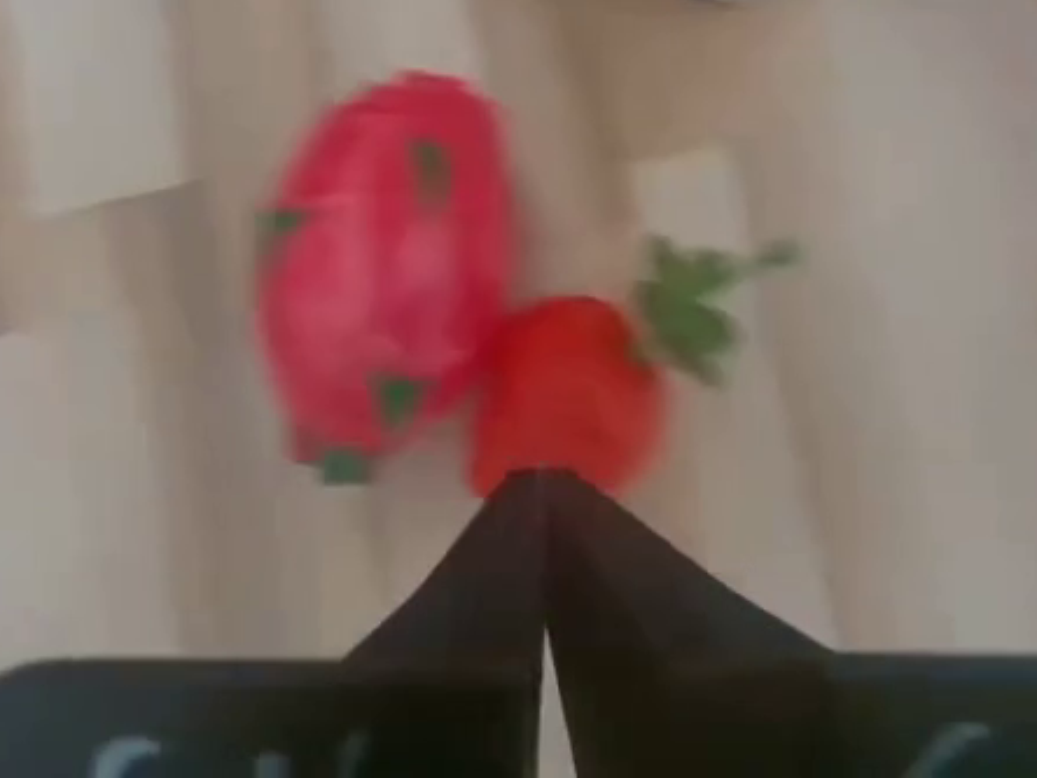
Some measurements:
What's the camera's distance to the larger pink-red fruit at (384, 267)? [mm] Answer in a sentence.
The distance between the lens and the larger pink-red fruit at (384, 267) is 124 mm.

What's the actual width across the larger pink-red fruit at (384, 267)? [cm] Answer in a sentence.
Width-wise, the larger pink-red fruit at (384, 267) comes in at 4.2 cm.

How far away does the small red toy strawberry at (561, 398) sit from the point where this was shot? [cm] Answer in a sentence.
Relative to the camera, the small red toy strawberry at (561, 398) sits at a depth of 13.1 cm.

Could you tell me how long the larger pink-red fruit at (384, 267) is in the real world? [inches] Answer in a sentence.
The actual length of the larger pink-red fruit at (384, 267) is close to 2.5 in.

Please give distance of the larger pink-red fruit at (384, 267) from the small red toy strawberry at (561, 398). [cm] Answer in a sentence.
From the larger pink-red fruit at (384, 267) to the small red toy strawberry at (561, 398) it is 3.7 cm.

